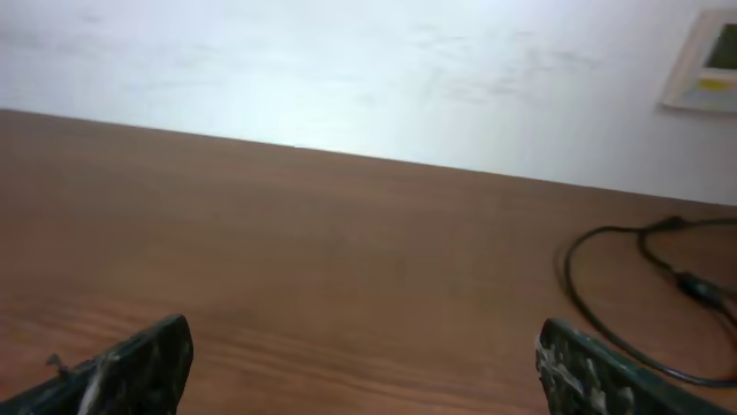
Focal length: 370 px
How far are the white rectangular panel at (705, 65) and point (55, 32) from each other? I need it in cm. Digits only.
96.1
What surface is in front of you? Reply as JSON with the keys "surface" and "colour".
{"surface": "flat, wood-like surface", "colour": "brown"}
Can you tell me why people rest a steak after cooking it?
Resting a steak helps it hold on to more of its juices when it is cut.
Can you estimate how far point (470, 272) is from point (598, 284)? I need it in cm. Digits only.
13.5
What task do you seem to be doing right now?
No clear task is visible, as my gripper is open with nothing between its fingers.
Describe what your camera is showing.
A blurry view shows two dark gripper fingers over a brown surface, with a black cable on the right, a pale area behind, and part of a white device with a dark screen in the top right corner.
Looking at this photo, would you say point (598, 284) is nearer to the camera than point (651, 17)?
yes
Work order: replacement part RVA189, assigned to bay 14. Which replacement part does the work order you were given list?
Part RVA189
